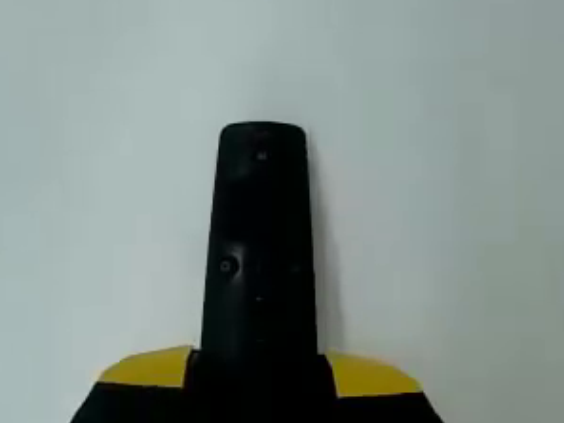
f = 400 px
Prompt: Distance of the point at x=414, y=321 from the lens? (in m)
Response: Somewhere near 0.156 m.

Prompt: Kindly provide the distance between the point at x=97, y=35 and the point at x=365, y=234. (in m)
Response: Close to 0.180 m.

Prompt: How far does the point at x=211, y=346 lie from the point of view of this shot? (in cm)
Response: 11.0 cm from the camera.

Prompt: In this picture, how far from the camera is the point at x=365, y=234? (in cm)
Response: 16.5 cm.

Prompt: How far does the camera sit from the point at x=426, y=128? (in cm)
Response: Its depth is about 17.3 cm.

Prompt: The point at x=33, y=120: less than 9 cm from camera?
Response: nope

